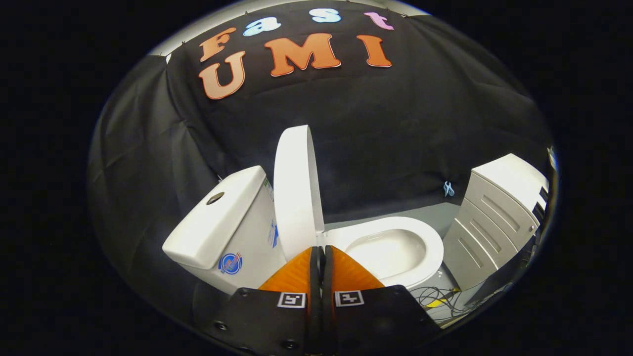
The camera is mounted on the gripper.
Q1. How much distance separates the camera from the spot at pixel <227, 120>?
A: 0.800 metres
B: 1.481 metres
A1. A: 0.800 metres

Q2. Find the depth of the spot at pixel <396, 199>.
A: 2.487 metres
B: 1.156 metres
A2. B: 1.156 metres

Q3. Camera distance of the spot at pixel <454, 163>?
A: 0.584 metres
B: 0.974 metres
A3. B: 0.974 metres

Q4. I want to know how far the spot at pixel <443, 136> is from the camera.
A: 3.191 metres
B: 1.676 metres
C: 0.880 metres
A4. C: 0.880 metres

